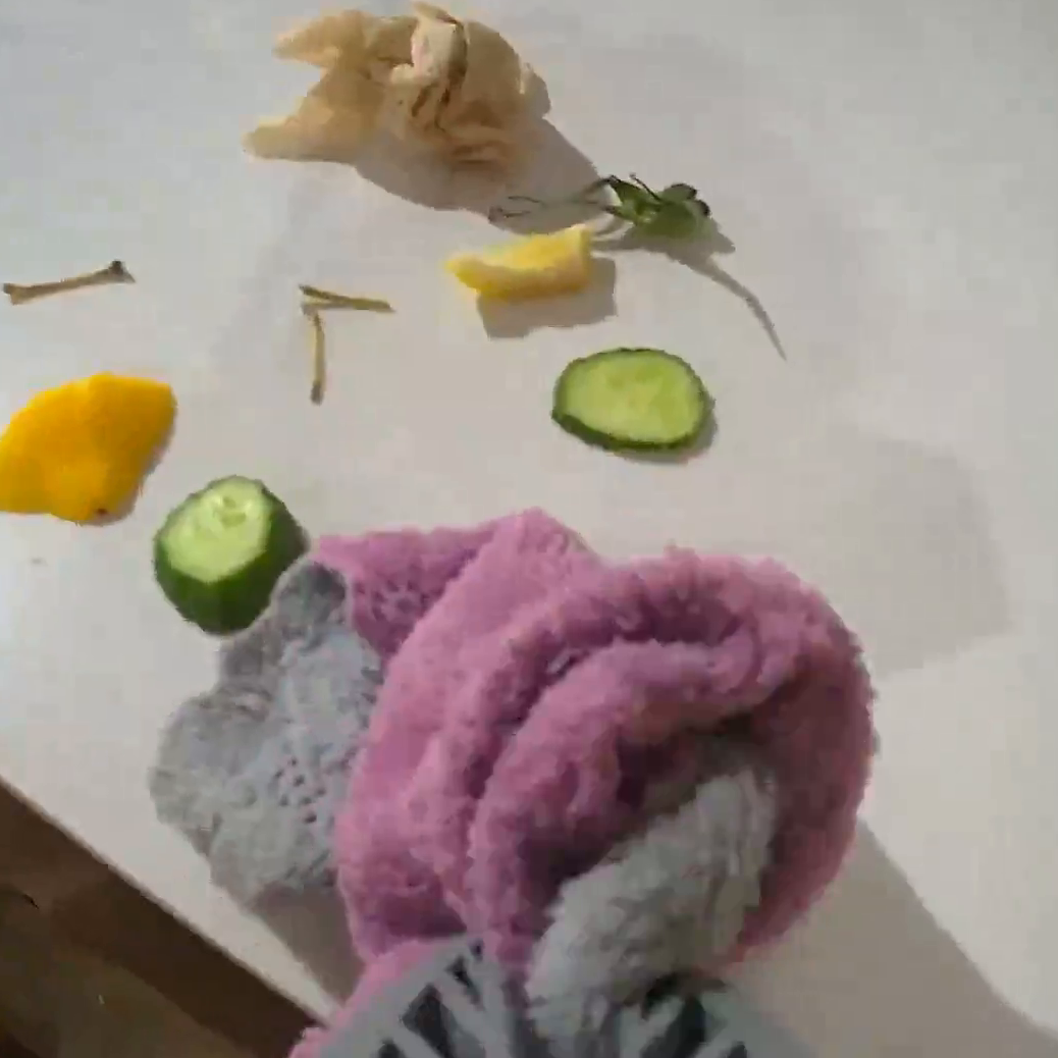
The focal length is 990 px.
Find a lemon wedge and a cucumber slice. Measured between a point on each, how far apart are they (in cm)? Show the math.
Lemon wedge: pixel (538, 267), depth ≈ 21.2 cm
Cucumber slice: pixel (230, 540), depth ≈ 16.8 cm
Offset in the image plane ≈ 8.3 cm
Depth offset = 21.2 - 16.8 = 4.4 cm
Distance = √(offset in the image plane² + depth offset²) = √(8.3² + 4.4²) = 9.4 cm
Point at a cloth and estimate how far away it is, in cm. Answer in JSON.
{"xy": [601, 773], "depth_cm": 9.6}
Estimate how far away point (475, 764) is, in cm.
10.1
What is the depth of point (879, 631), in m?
0.173
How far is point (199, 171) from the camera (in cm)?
23.9
